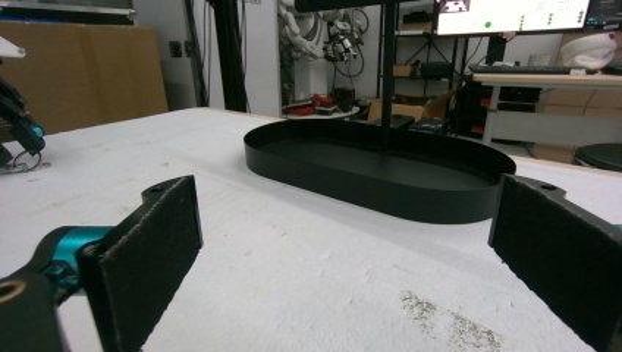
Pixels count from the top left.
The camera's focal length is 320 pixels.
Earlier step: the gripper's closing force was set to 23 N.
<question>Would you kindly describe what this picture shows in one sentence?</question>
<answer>A black oval tray with a dark upright post by it sits on a white tabletop between two black gripper fingers, with shelves, machinery and a lit screen in the background.</answer>
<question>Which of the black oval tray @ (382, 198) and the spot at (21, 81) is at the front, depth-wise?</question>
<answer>The black oval tray @ (382, 198).</answer>
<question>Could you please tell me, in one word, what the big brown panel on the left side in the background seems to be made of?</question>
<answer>Cardboard</answer>
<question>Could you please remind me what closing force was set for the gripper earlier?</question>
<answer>It was 23 N.</answer>
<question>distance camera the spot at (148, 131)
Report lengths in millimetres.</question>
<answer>Depth: 543 millimetres.</answer>
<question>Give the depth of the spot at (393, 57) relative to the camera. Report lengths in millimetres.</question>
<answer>I'd say 358 millimetres.</answer>
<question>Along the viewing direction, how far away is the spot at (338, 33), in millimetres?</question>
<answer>Roughly 2909 millimetres.</answer>
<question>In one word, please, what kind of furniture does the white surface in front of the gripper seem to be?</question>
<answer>Table</answer>
